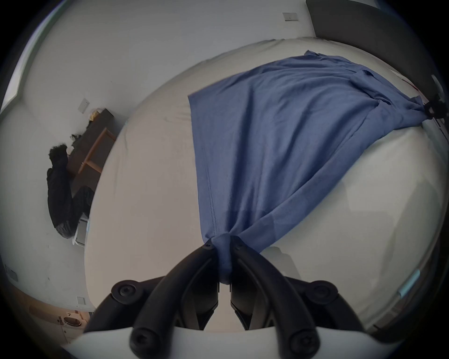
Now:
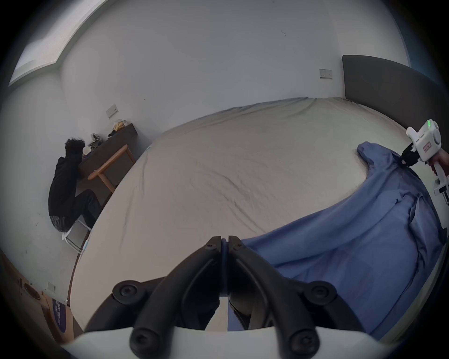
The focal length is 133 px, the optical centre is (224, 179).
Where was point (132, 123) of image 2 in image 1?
[105, 108]
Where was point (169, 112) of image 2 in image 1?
[138, 84]
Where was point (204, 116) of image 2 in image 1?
[173, 77]
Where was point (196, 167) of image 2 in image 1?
[170, 109]
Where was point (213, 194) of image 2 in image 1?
[187, 118]
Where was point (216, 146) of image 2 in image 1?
[187, 90]
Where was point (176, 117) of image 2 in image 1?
[146, 87]
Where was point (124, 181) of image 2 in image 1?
[110, 155]
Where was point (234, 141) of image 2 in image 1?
[202, 81]
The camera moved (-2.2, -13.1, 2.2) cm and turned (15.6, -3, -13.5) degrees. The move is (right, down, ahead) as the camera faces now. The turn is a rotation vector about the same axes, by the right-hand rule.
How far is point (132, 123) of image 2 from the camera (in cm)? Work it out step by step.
Same point in image 1: (105, 108)
Lens distortion: too large to triangulate
Estimated depth ~ 106.9 cm
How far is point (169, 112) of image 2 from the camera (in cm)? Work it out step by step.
Same point in image 1: (138, 84)
Lens distortion: too large to triangulate
Estimated depth ~ 104.9 cm
